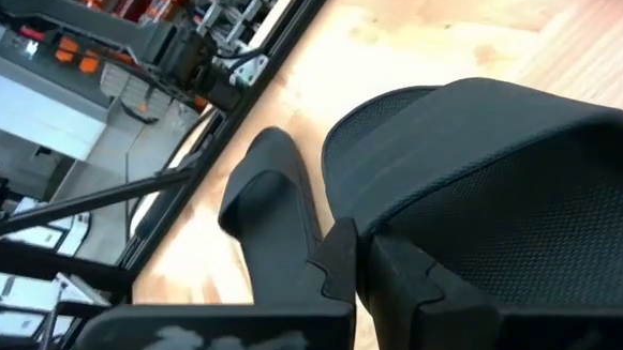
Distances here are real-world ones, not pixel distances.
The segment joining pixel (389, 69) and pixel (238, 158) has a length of 25.7 cm.
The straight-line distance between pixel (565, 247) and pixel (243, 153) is 43.0 cm.
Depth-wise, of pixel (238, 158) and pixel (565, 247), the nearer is pixel (565, 247).
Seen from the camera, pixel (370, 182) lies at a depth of 11.1 cm.
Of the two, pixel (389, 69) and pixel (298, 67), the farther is pixel (298, 67).
